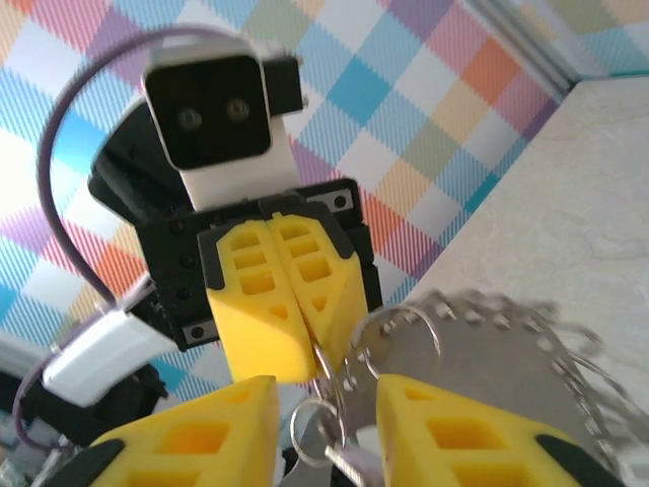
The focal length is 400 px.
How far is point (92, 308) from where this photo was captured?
765mm

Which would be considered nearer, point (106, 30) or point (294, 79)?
point (294, 79)

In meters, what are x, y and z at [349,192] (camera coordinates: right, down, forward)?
(0.014, -0.025, 0.191)

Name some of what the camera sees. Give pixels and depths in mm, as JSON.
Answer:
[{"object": "key", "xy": [354, 459], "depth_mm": 103}]

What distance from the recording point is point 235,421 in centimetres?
6.9

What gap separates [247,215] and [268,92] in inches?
1.98

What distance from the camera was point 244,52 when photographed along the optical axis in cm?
13.8

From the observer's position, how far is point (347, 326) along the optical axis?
0.387 feet

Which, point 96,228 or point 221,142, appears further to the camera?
point 96,228

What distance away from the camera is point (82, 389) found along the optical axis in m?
0.375

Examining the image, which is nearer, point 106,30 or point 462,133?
point 106,30

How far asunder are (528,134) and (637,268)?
0.424m

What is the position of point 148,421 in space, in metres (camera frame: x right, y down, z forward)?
(-0.030, 0.031, 0.069)

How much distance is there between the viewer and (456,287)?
664 mm

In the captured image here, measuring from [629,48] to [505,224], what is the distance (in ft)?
0.988

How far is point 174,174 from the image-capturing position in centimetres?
23.4

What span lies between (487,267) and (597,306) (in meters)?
0.194

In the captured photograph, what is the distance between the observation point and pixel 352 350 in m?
0.113
